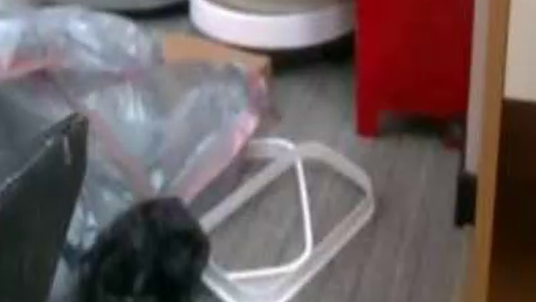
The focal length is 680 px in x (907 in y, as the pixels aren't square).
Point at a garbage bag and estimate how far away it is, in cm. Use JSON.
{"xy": [143, 269], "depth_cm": 68.0}
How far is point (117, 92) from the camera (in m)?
0.938
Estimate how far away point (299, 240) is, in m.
0.830
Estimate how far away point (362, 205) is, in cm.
86.4
